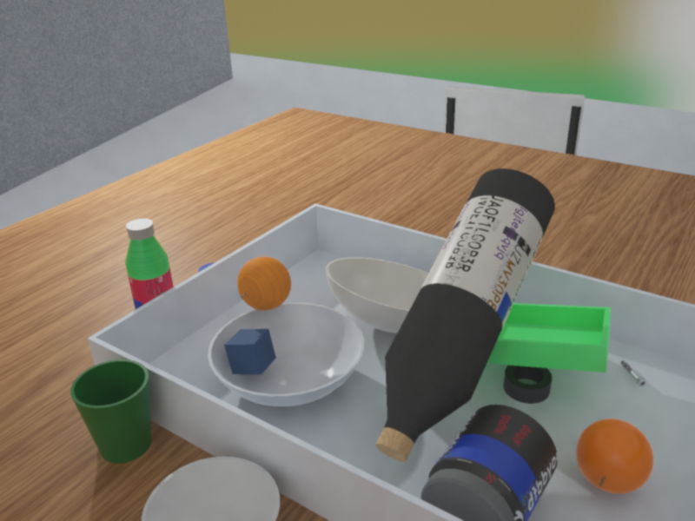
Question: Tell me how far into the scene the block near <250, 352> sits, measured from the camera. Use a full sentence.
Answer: The block near <250, 352> is at a depth of 71.2 centimeters.

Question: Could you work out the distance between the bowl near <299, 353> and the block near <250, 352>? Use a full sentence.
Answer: Going straight from the bowl near <299, 353> to the block near <250, 352> covers 8.5 centimeters.

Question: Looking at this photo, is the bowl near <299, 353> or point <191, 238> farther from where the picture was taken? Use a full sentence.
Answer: Comparing the bowl near <299, 353> with point <191, 238>, the object at greater depth is point <191, 238>.

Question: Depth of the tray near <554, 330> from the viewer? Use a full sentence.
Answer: Looking through the camera, the tray near <554, 330> is about 74.5 centimeters away.

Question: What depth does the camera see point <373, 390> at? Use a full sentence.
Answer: The estimated depth of point <373, 390> from the camera is 73.0 centimeters.

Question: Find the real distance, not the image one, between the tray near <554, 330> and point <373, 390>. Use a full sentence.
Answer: Measured in 3D, the distance from the tray near <554, 330> to point <373, 390> is 21.4 centimeters.

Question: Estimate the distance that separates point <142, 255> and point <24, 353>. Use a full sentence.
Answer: Measured in 3D, the distance from point <142, 255> to point <24, 353> is 20.0 centimeters.

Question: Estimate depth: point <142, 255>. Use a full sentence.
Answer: Point <142, 255> lies at roughly 77.3 centimeters from the camera.

